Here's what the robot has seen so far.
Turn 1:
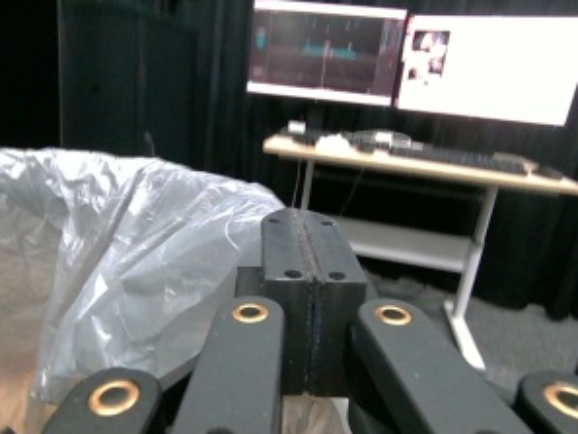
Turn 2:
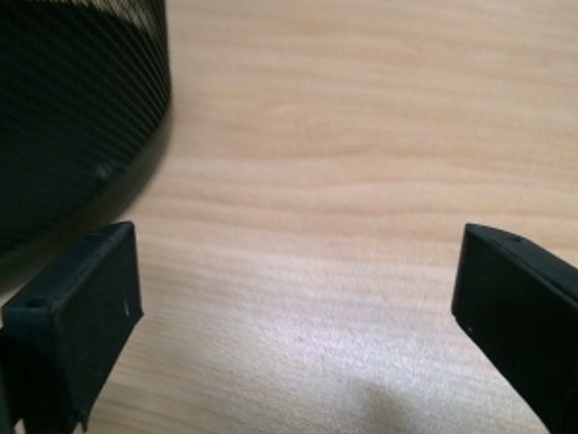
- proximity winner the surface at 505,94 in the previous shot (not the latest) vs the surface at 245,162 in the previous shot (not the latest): The surface at 505,94 in the previous shot (not the latest).
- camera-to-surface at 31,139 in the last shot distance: 0.11 m.
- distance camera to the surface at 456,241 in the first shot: 1.81 m.
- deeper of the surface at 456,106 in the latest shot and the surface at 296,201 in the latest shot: The surface at 456,106 in the latest shot.
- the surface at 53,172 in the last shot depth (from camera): 0.12 m.
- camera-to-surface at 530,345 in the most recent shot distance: 0.07 m.
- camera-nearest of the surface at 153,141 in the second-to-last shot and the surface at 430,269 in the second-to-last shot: The surface at 153,141 in the second-to-last shot.
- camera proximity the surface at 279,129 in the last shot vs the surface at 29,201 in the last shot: The surface at 29,201 in the last shot.
